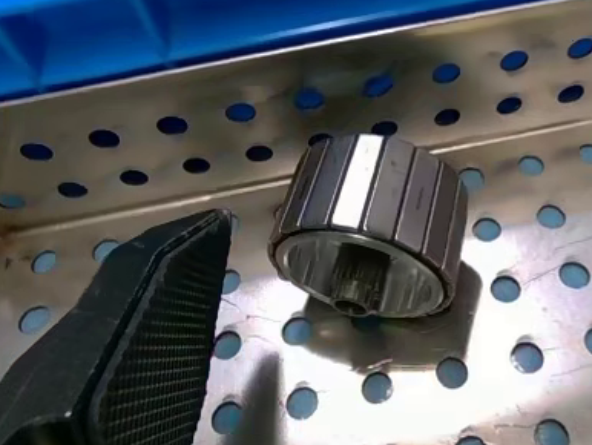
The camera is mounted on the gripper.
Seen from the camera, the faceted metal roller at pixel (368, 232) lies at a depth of 96 millimeters.
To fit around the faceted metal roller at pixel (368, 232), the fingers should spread 32 millimeters.
